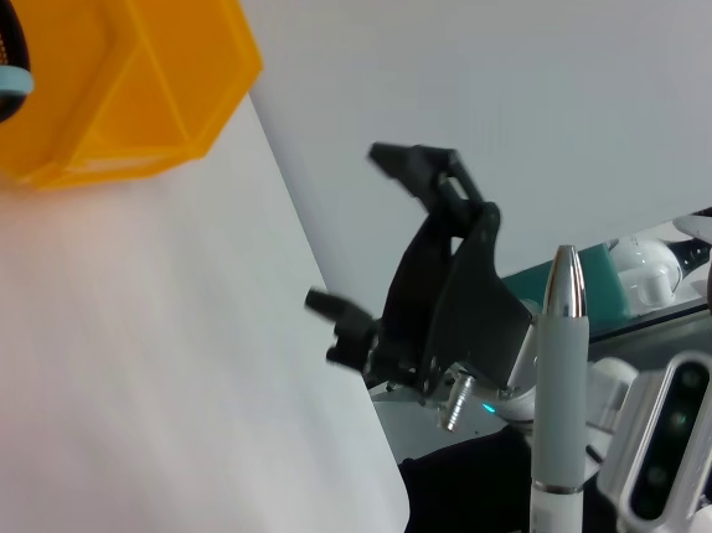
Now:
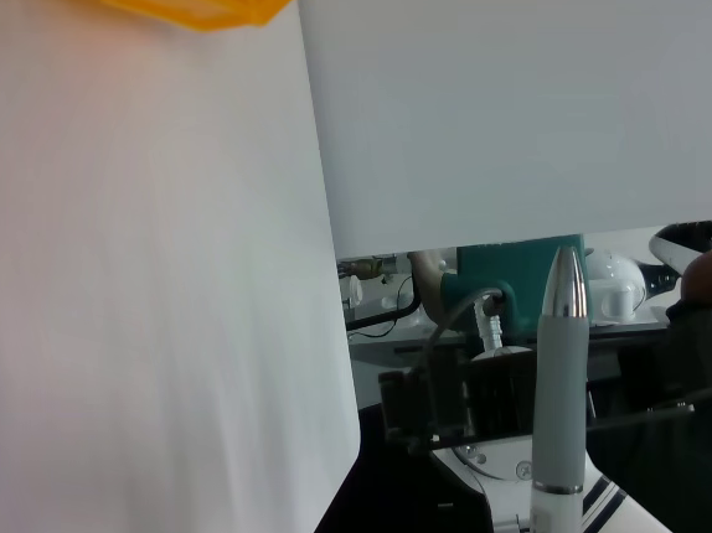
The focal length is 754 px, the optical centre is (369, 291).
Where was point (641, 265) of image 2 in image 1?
[670, 244]
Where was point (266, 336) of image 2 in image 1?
[283, 430]
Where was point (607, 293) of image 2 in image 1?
[641, 280]
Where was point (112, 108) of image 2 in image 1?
[80, 272]
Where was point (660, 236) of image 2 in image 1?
hidden
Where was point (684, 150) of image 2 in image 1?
[652, 153]
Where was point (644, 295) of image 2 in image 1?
[680, 274]
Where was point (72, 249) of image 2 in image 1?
[64, 417]
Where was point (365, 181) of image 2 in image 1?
[356, 249]
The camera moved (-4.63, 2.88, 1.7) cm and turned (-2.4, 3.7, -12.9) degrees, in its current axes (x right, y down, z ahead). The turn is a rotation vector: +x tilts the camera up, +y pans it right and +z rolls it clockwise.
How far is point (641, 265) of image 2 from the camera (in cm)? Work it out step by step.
Match in image 1: (670, 244)
Lens distortion: small
With the camera's turn undone = (670, 244) rotated by (2.4, -3.7, 12.9) degrees = (622, 276)
Shift in x = 622 − 641 = -19 px
Pixels from centre = 622 − 369 = 253 px
Depth = (focal length × move right − pixels from centre × move ahead) ÷ shift = (754 × (-4.63) − 253 × 1.7) ÷ (-19) = (-3491.02 − 430.1) ÷ (-19) = -3921.12 ÷ (-19) = 206.4 cm
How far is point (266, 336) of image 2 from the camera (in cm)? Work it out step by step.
Match in image 1: (283, 430)
Lens distortion: small
With the camera's turn undone = (283, 430) rotated by (2.4, -3.7, 12.9) degrees = (209, 371)
Shift in x = 209 − 266 = -57 px
Pixels from centre = 209 − 369 = -160 px
Depth = (focal length × move right − pixels from centre × move ahead) ÷ shift = (754 × (-4.63) − (-160) × 1.7) ÷ (-57) = (-3491.02 − (-272)) ÷ (-57) = -3219.02 ÷ (-57) = 56.5 cm
